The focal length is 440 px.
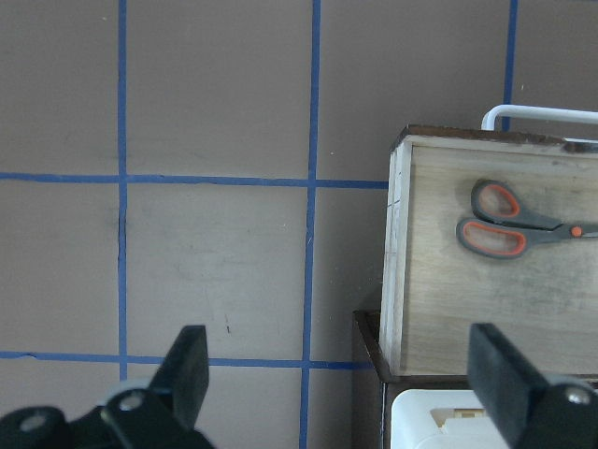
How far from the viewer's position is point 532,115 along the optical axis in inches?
16.38

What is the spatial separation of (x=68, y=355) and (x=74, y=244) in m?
0.146

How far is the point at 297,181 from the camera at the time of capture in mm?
550

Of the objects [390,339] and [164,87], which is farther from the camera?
[164,87]

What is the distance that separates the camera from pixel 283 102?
0.543 meters

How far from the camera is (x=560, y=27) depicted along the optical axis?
0.536 m

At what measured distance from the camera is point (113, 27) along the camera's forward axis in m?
0.536

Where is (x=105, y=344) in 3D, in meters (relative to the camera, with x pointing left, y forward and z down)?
(0.261, 0.565, 0.157)

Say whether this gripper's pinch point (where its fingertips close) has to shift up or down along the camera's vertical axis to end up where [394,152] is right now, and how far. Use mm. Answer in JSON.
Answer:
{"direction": "up", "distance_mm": 109}

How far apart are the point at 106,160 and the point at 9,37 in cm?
19.0

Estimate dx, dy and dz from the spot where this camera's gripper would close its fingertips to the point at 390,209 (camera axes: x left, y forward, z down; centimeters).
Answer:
(-7.3, 28.1, -5.3)

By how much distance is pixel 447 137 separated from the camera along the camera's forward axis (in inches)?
15.03

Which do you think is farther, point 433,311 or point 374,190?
point 374,190

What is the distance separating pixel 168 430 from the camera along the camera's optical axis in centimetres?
8.2

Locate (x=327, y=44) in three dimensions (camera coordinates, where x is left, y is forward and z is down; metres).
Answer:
(-0.026, 0.538, -0.220)

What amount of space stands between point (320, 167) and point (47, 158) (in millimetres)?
344

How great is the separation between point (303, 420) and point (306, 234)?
0.804 ft

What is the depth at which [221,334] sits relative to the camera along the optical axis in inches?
22.22

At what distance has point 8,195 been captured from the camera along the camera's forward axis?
55.1 centimetres

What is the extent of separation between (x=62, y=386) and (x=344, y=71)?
0.544m

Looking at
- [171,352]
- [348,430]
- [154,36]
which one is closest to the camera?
[171,352]

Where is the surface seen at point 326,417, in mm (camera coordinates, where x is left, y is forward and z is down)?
(-26, 572, 255)

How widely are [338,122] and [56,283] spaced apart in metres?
0.415

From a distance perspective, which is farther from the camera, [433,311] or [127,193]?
[127,193]

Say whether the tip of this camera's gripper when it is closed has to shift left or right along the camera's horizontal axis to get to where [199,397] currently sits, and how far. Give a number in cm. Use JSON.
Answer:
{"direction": "left", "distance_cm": 4.4}

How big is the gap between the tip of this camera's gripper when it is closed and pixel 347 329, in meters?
0.418

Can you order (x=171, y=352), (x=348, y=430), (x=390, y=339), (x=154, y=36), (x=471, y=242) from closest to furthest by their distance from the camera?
(x=171, y=352)
(x=390, y=339)
(x=471, y=242)
(x=154, y=36)
(x=348, y=430)
